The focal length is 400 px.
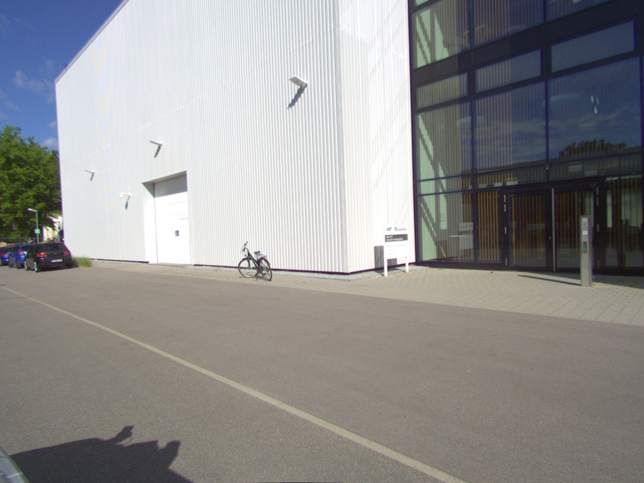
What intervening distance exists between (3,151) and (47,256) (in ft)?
101

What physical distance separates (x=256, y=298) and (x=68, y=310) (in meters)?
4.43

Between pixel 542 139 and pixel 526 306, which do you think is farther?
pixel 542 139

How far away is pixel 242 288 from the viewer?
1098cm

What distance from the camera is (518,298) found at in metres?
7.95

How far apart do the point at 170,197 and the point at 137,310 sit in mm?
13223

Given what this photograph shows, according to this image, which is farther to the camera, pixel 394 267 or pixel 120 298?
pixel 394 267

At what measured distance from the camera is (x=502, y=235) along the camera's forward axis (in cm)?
1265

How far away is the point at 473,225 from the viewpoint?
1335 centimetres

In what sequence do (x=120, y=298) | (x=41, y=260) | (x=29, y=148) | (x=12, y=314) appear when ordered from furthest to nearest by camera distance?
(x=29, y=148) > (x=41, y=260) > (x=120, y=298) > (x=12, y=314)

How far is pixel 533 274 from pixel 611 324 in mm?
6060

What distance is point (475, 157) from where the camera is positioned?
1302 cm

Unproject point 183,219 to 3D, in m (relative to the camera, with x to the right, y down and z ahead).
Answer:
(-6.98, -1.08, 19.83)

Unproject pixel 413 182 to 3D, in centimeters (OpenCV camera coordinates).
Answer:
(325, -206, 1458)

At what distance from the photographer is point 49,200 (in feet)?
153

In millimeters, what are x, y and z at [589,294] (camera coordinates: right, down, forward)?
(5139, 1002, 8040)

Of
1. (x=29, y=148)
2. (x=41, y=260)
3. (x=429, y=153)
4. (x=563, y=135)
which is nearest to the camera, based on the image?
(x=563, y=135)

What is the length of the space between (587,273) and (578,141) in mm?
3455

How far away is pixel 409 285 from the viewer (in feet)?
32.9

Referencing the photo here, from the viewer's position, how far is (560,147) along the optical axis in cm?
1156

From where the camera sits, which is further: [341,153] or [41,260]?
[41,260]

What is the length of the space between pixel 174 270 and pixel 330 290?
1069cm

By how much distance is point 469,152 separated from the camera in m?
13.1
